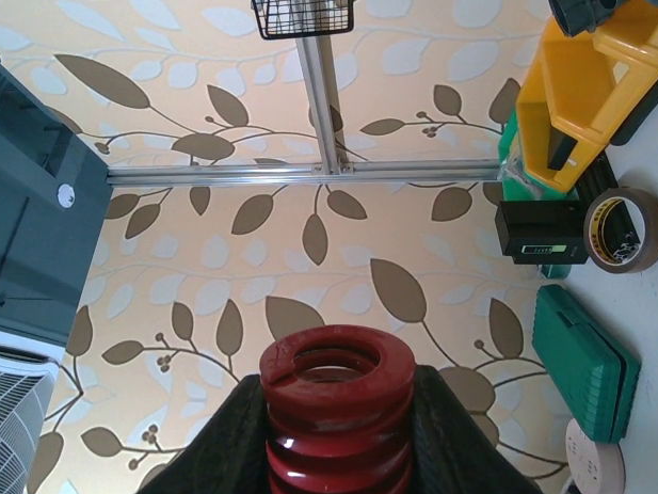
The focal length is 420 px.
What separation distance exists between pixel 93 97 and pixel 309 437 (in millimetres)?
841

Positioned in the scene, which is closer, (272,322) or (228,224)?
(272,322)

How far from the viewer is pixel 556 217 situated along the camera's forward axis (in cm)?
60.1

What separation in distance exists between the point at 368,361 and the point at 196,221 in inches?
33.54

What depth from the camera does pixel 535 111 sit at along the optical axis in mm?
661

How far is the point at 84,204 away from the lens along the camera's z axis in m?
2.50

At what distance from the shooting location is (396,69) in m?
0.65

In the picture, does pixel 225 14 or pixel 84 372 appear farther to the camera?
pixel 84 372

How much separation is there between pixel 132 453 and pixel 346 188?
642 mm

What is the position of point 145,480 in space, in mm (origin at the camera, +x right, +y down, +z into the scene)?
(-315, 400, 703)

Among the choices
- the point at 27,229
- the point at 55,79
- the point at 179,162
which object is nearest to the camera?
the point at 55,79

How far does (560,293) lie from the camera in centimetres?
64.7

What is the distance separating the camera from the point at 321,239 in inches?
33.26

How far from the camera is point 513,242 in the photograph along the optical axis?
59.4 cm

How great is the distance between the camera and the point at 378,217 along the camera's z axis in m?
0.85

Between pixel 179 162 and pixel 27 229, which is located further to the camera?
pixel 27 229

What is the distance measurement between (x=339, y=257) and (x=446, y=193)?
26.0 cm

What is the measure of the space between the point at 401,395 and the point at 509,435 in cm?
71.8

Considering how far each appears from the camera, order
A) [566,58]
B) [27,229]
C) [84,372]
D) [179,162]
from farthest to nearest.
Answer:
[27,229] > [179,162] > [84,372] > [566,58]

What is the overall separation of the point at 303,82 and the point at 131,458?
71.0cm

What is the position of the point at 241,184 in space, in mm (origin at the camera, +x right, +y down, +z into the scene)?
(-194, -139, 918)

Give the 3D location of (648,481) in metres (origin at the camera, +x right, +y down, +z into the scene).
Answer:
(0.365, 0.268, 0.471)

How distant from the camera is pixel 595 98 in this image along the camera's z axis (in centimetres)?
52.2
